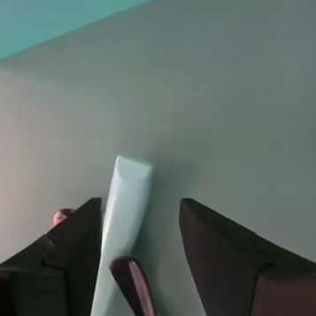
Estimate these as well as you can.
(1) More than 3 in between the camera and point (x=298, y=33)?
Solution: yes
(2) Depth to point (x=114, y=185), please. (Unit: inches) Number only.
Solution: 5.7
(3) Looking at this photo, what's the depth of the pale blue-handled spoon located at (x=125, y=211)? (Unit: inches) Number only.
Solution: 5.7
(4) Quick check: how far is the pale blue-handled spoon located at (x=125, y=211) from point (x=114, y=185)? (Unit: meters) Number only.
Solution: 0.014
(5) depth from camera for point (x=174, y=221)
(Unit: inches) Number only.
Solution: 5.9
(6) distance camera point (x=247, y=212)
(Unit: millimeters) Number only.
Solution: 141
